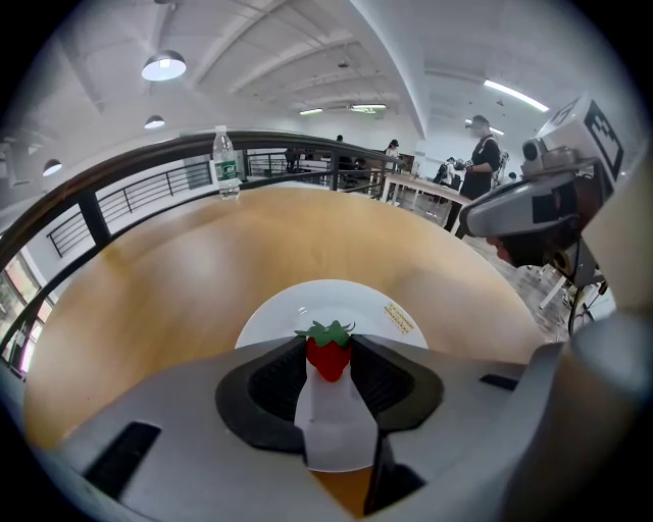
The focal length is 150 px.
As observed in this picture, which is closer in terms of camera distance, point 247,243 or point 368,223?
point 247,243

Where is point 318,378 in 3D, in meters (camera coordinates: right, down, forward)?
(-0.005, 0.081, 0.089)

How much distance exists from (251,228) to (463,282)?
0.37 meters

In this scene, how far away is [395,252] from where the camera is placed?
238mm

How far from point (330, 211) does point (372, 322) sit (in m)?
0.30

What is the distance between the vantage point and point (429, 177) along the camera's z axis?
4.68 meters

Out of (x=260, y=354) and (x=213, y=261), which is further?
(x=213, y=261)

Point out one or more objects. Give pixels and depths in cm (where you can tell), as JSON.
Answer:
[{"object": "water bottle", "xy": [225, 163]}, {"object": "dark railing", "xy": [130, 163]}, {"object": "plate", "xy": [327, 304], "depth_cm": 14.2}, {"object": "small red strawberry", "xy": [328, 354], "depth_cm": 9.4}]

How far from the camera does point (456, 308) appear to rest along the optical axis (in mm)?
149

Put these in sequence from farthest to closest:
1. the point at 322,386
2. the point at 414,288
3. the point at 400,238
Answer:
the point at 400,238 > the point at 414,288 > the point at 322,386

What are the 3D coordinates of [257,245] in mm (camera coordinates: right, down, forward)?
(-107, -22, 227)

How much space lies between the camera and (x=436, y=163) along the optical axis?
4.33m

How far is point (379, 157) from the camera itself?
167.6 centimetres

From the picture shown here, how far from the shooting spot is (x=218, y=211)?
341mm

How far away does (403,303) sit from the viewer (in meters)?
0.16

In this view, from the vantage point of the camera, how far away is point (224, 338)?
4.30 inches

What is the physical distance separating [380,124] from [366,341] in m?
7.02

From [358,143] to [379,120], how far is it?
3.854ft
